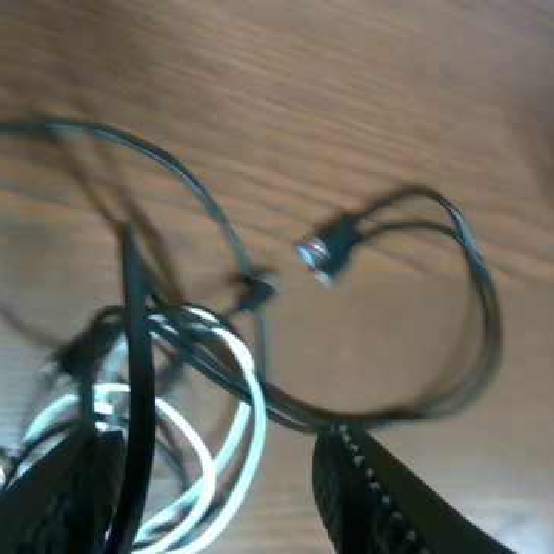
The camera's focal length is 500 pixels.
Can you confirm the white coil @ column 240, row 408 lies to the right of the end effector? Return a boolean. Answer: True
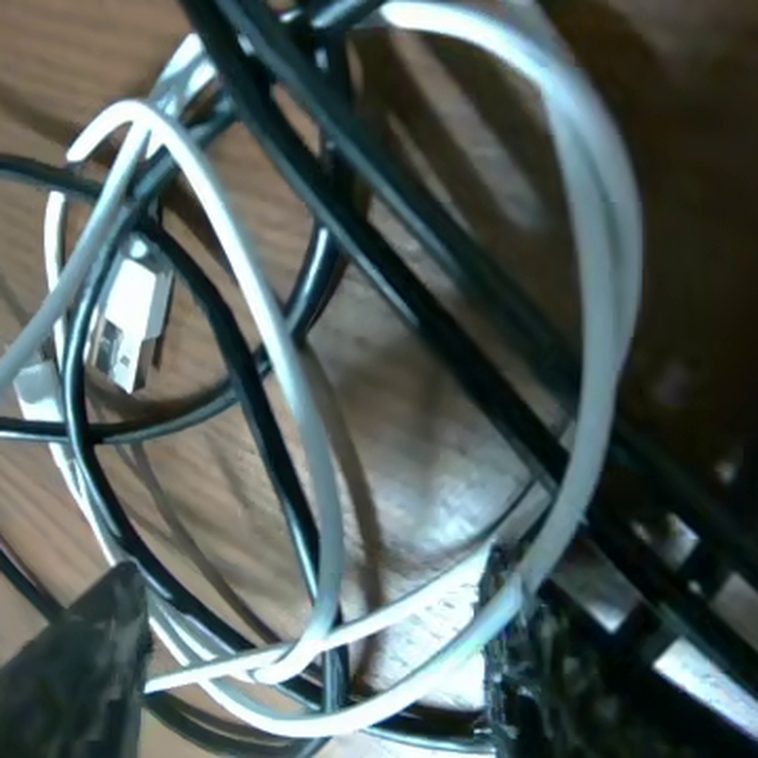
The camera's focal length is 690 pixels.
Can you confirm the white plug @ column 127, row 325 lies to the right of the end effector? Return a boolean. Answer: False
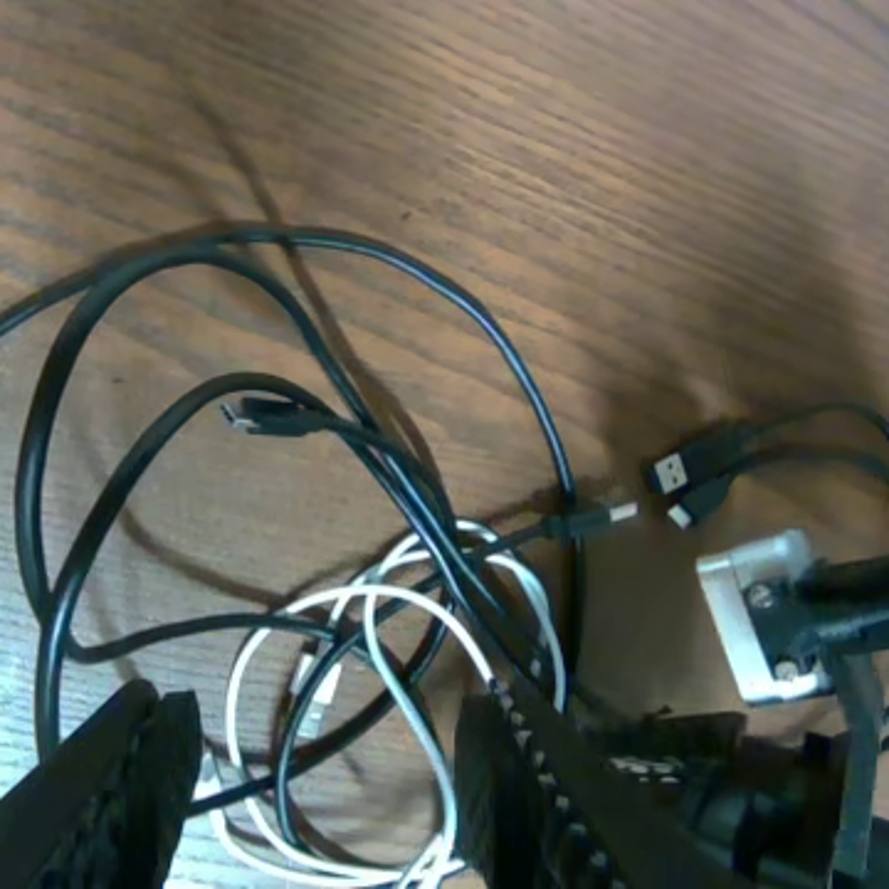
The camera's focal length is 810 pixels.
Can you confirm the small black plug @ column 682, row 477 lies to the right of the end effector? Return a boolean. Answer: True
